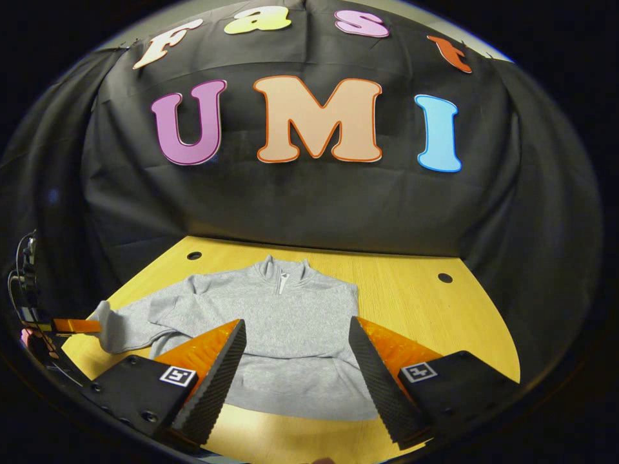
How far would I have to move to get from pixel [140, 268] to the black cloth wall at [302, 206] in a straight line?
75.3 cm.
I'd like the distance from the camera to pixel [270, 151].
54.9 cm.
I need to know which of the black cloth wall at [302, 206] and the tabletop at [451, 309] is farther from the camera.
The black cloth wall.
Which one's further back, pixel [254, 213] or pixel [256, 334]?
Pixel [254, 213].
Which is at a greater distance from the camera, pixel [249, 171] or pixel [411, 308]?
Pixel [249, 171].
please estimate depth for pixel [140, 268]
66.0 cm.
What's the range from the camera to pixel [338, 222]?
65.0 cm.
